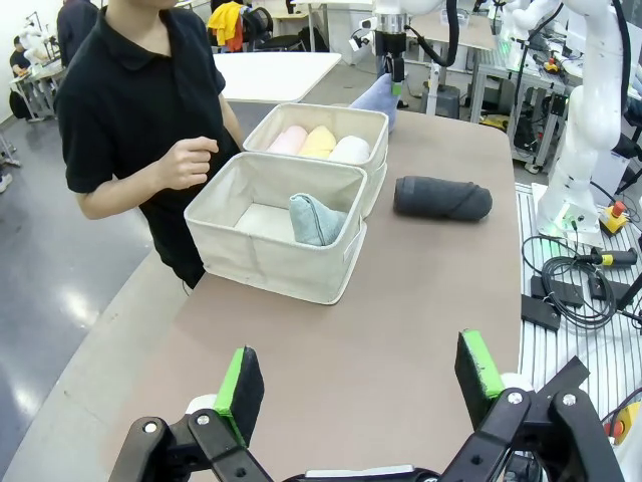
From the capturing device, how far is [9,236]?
6.120ft

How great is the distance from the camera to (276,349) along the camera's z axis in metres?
0.57

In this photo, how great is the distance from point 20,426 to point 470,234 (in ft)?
6.14

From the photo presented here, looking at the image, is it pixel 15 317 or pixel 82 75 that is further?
pixel 15 317

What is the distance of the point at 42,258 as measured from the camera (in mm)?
1767

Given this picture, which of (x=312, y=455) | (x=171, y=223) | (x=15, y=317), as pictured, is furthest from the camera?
(x=15, y=317)

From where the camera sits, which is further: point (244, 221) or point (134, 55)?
point (244, 221)

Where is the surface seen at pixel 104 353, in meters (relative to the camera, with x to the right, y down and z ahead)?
(-0.888, 0.448, 1.337)

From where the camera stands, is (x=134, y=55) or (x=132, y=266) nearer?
(x=134, y=55)

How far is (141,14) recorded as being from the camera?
46.7 cm

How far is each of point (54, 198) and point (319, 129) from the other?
2326mm

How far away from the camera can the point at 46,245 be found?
1.84 m

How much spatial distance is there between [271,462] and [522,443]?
1.443 ft

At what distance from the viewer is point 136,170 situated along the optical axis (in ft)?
1.95

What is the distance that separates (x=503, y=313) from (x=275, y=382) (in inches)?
17.85

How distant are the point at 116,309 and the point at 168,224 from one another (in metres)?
1.03

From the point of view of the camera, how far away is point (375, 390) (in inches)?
20.92

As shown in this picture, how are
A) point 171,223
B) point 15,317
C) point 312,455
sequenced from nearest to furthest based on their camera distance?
1. point 312,455
2. point 171,223
3. point 15,317

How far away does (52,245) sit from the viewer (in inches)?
72.62

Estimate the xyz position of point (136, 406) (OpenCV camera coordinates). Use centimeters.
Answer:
(-26.7, 23.8, 47.2)

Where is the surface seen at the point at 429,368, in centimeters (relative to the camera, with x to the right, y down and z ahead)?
(19.4, 19.8, 56.2)

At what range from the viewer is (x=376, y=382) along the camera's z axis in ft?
1.78

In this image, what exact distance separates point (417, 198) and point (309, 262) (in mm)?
346
